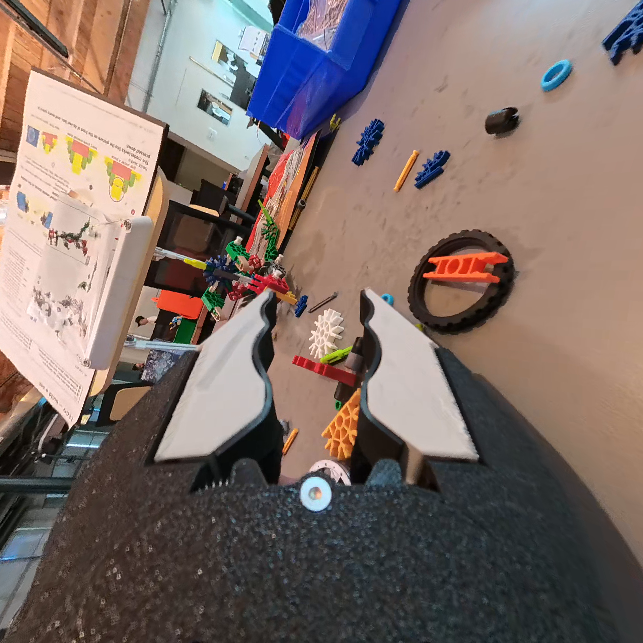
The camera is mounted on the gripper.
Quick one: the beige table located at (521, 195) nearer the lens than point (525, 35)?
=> Yes
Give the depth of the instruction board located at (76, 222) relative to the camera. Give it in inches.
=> The depth is 14.1 inches.
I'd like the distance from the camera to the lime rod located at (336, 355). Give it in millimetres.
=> It's roughly 176 millimetres from the lens.
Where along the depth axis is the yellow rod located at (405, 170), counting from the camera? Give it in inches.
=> Somewhere near 6.9 inches.
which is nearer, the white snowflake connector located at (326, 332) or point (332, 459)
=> Point (332, 459) is closer.
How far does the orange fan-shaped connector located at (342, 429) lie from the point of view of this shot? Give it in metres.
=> Looks like 0.141 metres.
